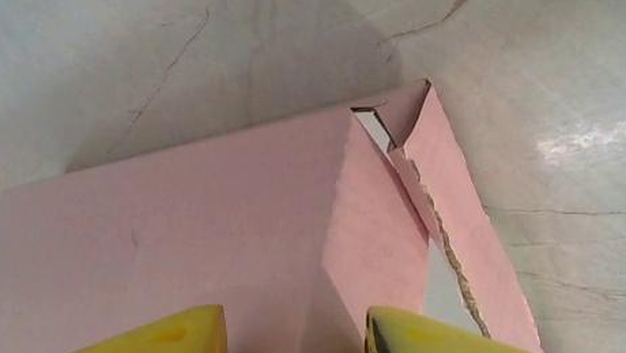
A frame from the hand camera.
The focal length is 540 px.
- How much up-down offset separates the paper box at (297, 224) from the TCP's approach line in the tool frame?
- up 0.5 cm
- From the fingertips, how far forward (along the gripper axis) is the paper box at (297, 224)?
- 2.5 cm
